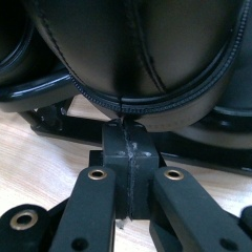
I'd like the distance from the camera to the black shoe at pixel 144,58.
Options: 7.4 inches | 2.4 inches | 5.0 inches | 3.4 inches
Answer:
3.4 inches
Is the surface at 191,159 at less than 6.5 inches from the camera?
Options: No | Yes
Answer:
No
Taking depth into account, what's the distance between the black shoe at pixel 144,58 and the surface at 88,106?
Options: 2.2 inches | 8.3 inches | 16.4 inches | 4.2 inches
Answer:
8.3 inches
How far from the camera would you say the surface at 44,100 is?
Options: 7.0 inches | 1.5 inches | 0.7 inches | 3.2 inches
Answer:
7.0 inches
